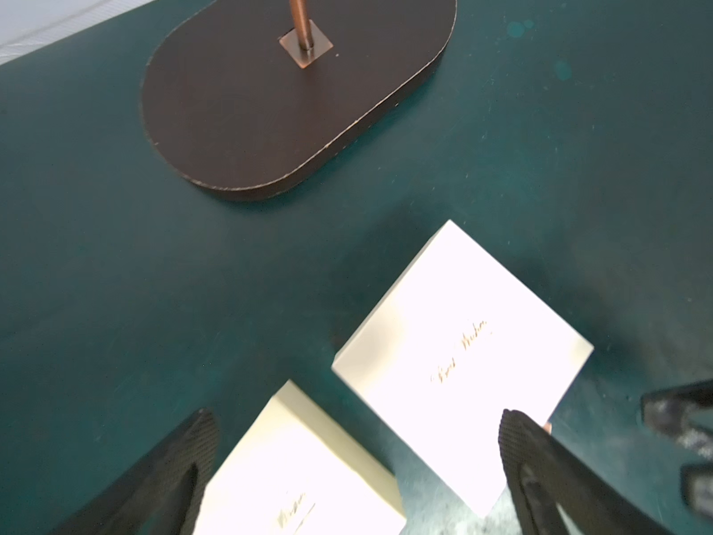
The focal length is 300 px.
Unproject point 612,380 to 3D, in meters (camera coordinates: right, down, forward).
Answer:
(0.150, 0.062, 0.175)

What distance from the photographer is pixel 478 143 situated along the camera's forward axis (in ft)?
0.644

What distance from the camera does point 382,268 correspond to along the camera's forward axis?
7.25 inches

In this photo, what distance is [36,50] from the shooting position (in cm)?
20.5

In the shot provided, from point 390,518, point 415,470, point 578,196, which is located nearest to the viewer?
point 390,518

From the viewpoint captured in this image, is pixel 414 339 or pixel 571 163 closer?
pixel 414 339

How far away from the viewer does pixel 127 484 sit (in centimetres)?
6.6

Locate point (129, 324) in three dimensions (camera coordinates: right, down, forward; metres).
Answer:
(-0.134, 0.031, 0.179)

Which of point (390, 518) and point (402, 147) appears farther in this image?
point (402, 147)

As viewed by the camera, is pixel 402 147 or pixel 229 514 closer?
pixel 229 514

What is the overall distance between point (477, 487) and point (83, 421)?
209 mm

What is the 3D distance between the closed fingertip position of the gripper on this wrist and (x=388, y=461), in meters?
0.090

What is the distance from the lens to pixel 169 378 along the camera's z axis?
6.87 inches

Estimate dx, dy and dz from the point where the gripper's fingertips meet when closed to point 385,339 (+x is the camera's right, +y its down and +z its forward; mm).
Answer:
(12, -16, 47)

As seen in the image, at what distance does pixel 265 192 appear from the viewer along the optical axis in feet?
0.582

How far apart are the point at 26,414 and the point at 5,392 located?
1.8 centimetres

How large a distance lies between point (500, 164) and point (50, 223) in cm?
28.7

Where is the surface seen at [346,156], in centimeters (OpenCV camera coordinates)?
(-0.7, -6.8, 19.5)

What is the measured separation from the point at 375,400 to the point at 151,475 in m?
0.091

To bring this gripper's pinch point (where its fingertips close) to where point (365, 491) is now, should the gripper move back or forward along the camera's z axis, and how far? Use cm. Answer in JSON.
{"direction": "forward", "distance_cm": 3.7}

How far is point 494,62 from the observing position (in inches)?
8.08

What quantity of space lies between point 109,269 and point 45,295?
0.127ft

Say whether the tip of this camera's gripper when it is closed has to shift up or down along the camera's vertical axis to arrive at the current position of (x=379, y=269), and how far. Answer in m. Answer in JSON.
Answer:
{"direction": "up", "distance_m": 0.047}

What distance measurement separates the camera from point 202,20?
18.7cm

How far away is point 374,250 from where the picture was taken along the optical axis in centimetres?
18.6

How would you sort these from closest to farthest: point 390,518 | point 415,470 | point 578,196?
point 390,518, point 415,470, point 578,196

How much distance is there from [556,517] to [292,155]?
178mm
